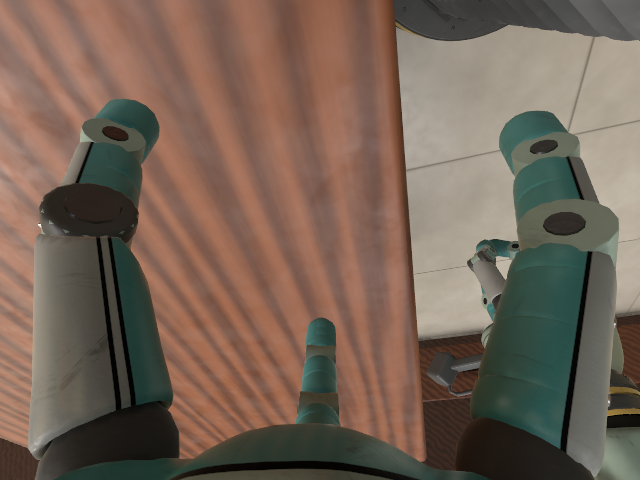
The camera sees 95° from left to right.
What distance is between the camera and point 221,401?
0.614 m

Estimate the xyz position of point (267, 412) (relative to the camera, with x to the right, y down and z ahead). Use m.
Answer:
(-0.115, 0.378, 0.645)

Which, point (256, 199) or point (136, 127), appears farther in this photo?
point (256, 199)

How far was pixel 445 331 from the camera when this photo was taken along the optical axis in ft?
6.259

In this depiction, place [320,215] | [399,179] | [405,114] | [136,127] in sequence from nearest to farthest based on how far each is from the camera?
[136,127]
[399,179]
[320,215]
[405,114]

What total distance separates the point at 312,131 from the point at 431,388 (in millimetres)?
1836

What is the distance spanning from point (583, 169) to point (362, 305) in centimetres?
35.1

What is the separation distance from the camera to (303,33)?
0.705ft

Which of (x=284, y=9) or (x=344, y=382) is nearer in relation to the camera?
(x=284, y=9)

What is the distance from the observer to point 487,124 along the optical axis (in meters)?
1.086

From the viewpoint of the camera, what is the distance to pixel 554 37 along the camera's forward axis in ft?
3.011

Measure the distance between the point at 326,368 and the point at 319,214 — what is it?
19.0 cm

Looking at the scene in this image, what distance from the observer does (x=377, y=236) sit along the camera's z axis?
0.332 metres

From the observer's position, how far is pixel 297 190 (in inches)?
11.69

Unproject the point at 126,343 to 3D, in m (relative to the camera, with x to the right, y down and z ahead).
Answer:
(-0.034, 0.018, 0.052)

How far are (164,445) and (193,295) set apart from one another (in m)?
0.387

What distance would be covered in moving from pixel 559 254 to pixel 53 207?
0.346 ft

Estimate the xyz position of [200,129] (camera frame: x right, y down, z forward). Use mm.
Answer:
(-105, -97, 260)

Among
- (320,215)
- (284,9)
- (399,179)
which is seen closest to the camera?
(284,9)

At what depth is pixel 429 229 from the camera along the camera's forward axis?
1.393m

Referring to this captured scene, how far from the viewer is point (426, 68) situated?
0.976 meters

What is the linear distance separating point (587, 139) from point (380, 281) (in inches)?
49.87

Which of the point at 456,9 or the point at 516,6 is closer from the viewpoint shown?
the point at 516,6
